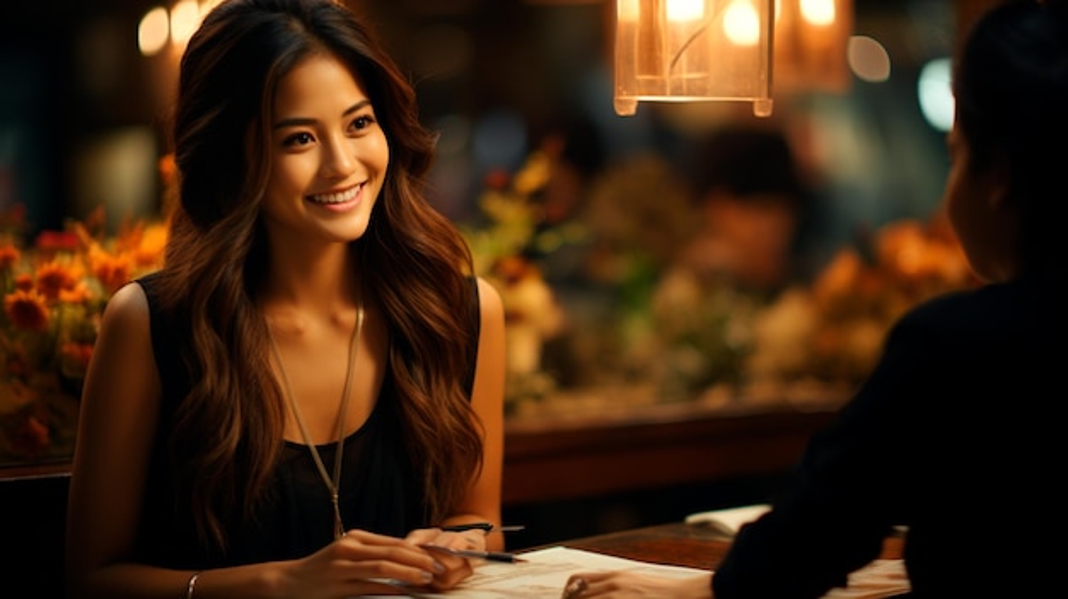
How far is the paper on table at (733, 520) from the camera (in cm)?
477.4
